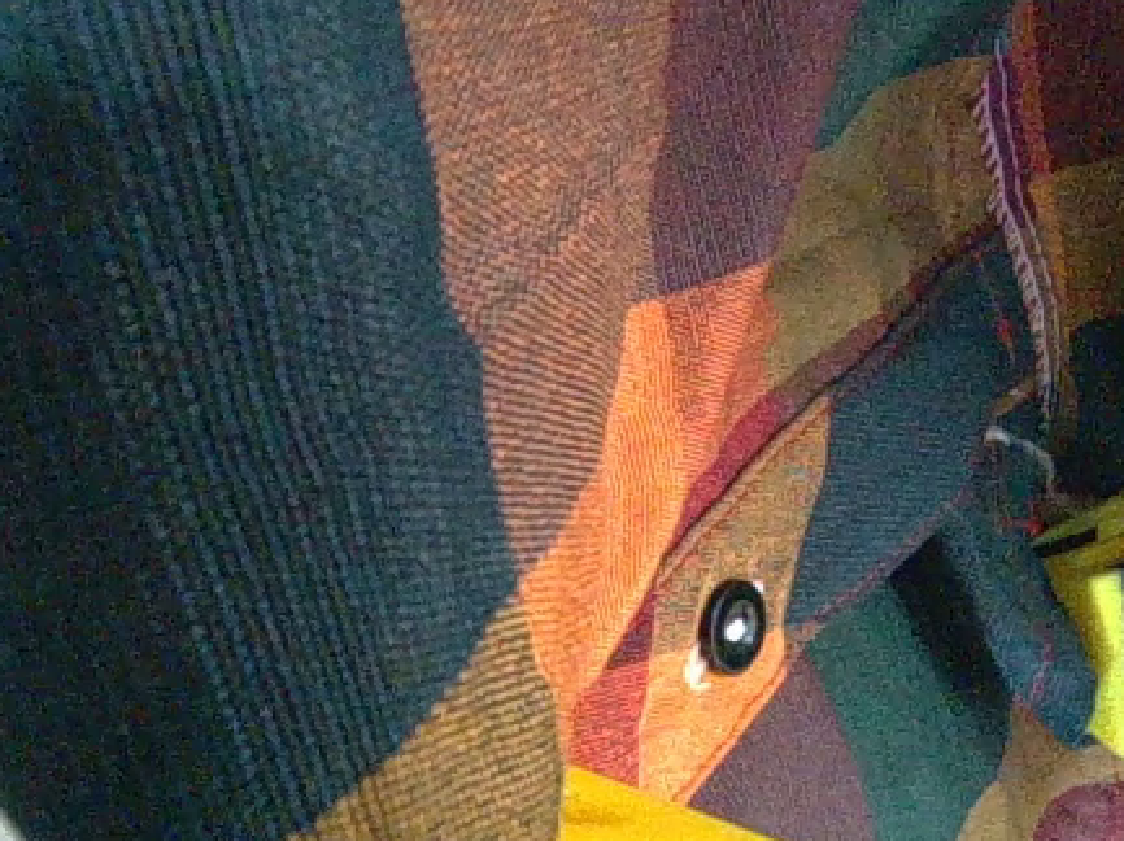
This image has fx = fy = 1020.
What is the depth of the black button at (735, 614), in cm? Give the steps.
True size ≈ 1.3 cm
Opposite edges: (721, 672), (744, 581)
Size in the image = √((744 - 721)² + (672 - 581)²) = 94 px
Depth = focal length · true size / size in the image = 1020 · 1.3 / 94 = 14.1 cm
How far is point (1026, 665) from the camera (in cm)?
18.6
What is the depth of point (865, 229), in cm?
16.3
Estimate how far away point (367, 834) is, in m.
0.056
